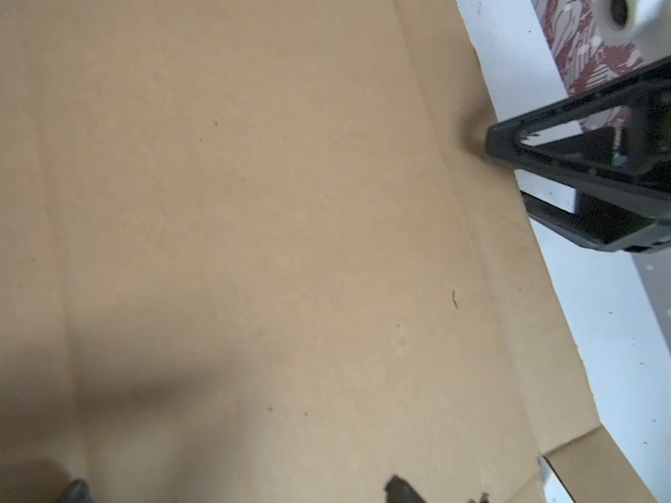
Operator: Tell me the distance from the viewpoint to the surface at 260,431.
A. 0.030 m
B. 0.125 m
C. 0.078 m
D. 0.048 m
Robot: B
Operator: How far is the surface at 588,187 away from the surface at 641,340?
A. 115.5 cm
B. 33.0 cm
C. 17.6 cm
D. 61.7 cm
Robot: B
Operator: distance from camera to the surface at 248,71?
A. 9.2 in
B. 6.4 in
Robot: B
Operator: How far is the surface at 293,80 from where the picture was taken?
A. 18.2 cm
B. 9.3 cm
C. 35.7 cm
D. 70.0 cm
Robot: A
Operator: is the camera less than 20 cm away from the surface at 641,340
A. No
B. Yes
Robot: A
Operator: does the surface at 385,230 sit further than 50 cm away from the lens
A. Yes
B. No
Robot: B
